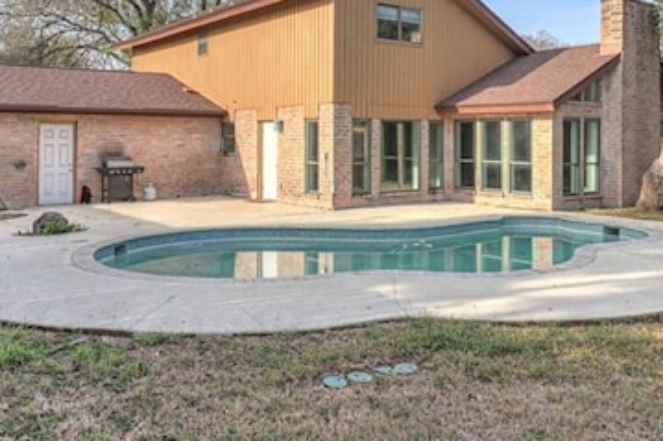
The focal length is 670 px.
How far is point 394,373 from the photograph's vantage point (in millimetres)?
4714

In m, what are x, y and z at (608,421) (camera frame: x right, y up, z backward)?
(1.55, -1.11, -3.89)

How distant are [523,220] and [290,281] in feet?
25.2

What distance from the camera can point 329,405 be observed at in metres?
4.17

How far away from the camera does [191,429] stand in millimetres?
3820

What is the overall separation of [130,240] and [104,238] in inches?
15.4

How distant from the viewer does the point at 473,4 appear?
1697 cm

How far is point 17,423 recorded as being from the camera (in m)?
3.89

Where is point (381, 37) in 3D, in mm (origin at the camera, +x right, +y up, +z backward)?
(1177, 4318, -15549)

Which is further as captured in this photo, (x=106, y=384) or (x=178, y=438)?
(x=106, y=384)

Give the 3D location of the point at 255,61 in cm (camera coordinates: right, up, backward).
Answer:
(-196, 413, -1716)

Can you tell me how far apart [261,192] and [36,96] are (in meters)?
5.87

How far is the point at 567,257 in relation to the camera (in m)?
10.5

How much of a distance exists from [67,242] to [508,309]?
6692 mm

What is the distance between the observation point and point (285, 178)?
1659 cm

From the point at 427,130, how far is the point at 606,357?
12.2 m

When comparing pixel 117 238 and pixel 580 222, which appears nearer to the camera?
pixel 117 238

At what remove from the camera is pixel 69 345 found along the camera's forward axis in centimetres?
525

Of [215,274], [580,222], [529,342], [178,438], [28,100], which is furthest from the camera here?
[28,100]

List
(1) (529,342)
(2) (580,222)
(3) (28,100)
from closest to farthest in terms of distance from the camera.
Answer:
(1) (529,342)
(2) (580,222)
(3) (28,100)

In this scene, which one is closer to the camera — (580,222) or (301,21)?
(580,222)

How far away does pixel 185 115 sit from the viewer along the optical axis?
58.5ft

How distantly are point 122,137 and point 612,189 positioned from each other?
12.1 meters
